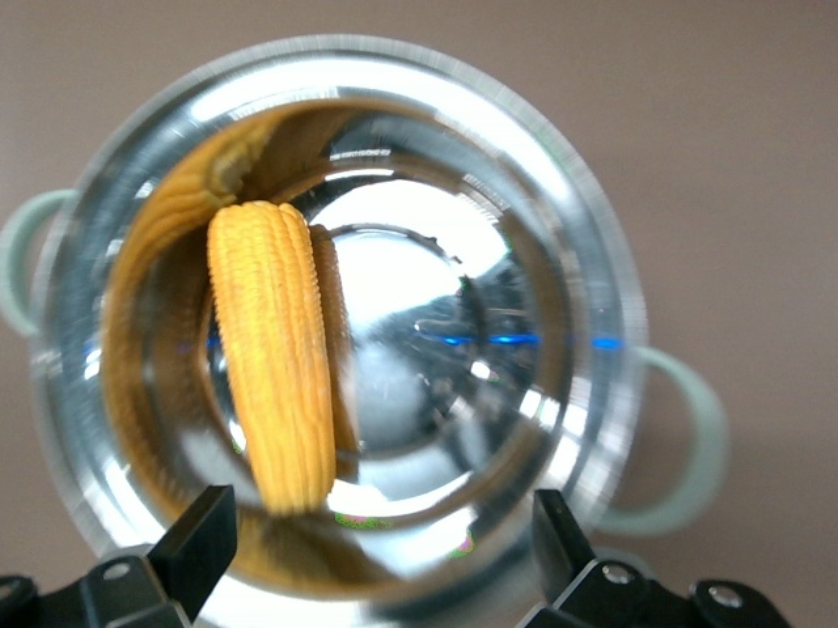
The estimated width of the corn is 1.8 inches.
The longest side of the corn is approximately 6.0 inches.
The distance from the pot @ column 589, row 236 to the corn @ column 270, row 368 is 5.8 inches.
